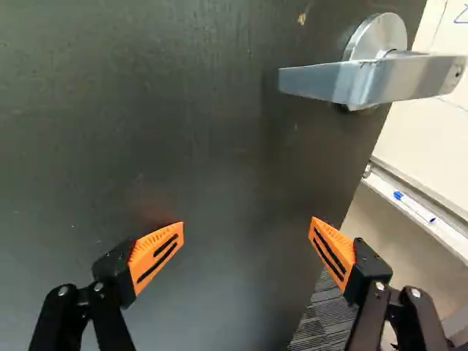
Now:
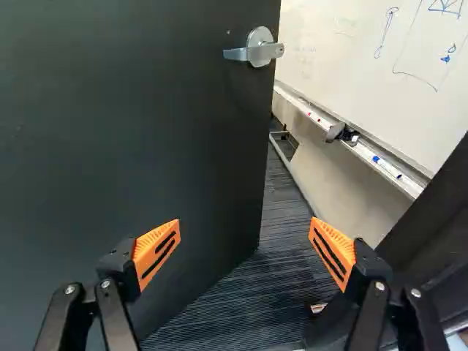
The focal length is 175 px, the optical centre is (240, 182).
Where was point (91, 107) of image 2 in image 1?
out of view
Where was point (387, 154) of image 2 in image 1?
[414, 191]
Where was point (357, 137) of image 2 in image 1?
[370, 166]
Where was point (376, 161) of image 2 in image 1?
[398, 198]
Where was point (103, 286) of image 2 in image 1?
on the gripper
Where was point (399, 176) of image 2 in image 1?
[432, 220]
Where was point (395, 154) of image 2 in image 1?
[424, 192]
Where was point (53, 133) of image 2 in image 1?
out of view
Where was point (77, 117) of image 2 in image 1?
out of view
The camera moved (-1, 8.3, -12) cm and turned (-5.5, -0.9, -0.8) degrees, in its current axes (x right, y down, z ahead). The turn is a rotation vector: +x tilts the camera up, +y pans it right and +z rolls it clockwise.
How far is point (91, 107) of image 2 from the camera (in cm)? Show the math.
Match in image 1: out of view, so can't triangulate
Estimated depth: about 29.4 cm
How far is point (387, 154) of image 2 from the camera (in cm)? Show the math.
Match in image 1: (414, 191)
Lens distortion: small
Without the rotation = (414, 191) rotated by (5.5, 0.9, 0.8) degrees = (419, 177)
Parallax in x = 419 - 387 = 32 px
Pixels from centre = 419 - 240 = 179 px
Depth = (focal length * move right - pixels from centre * move ahead) / parallax = (175 * (-1) - 179 * (-12)) / 32 = (-175 - (-2148)) / 32 = 1973 / 32 = 61.7 cm
